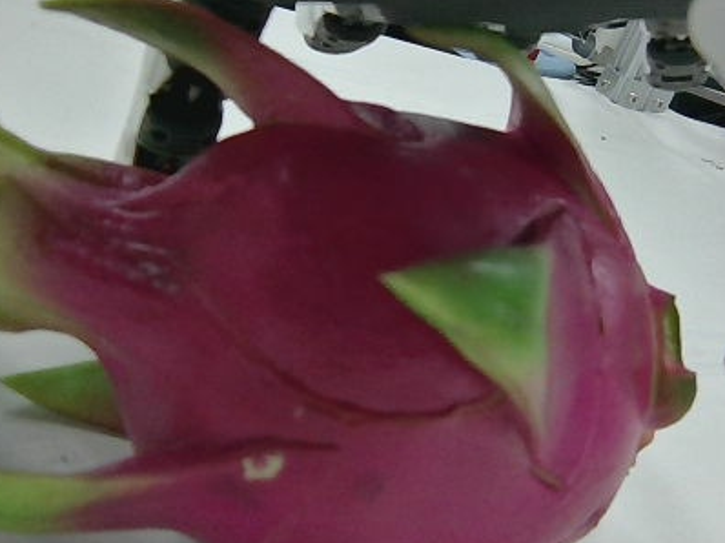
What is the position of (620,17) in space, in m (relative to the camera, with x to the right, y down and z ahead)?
(0.031, -0.031, 0.099)

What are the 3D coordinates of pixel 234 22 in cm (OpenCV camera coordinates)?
(-2.0, -3.9, 13.3)

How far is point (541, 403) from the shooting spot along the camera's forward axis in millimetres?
123

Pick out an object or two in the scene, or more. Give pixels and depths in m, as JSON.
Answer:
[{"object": "dragon fruit", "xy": [336, 359], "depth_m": 0.112}]

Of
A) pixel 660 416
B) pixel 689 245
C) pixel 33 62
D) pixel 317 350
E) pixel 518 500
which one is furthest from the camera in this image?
pixel 689 245

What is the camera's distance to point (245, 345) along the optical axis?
0.113 meters

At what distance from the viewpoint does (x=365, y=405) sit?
113 millimetres

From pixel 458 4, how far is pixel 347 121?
2.8 cm

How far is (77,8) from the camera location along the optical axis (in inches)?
5.11

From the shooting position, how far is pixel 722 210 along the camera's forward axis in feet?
1.809

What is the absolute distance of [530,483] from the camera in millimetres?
132

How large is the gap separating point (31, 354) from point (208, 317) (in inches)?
4.82

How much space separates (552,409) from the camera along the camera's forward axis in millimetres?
125

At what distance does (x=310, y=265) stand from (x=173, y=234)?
0.77 inches

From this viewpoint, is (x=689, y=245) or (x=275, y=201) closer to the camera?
(x=275, y=201)

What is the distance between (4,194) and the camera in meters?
0.116

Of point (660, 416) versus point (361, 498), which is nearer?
point (361, 498)

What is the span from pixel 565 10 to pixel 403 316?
4.4 cm
